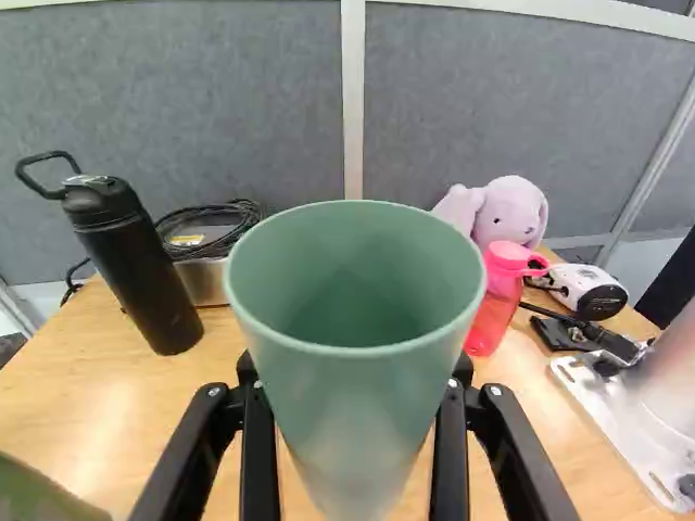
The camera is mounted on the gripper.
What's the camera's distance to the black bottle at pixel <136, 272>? 31.6cm
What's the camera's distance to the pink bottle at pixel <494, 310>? 34.2cm
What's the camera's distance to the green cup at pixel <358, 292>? 12.7cm
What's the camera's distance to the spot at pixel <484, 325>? 35.9cm
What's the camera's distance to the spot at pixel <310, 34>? 44.9cm
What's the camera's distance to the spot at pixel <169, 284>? 35.4cm
